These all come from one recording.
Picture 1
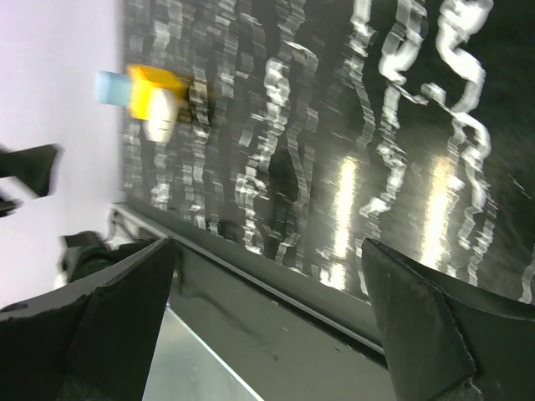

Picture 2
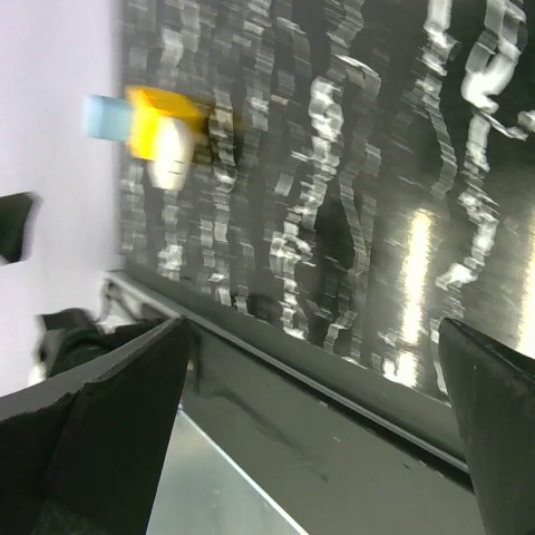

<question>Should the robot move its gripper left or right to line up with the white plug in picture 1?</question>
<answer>Left.</answer>
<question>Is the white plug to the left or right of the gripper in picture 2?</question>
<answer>Left.</answer>
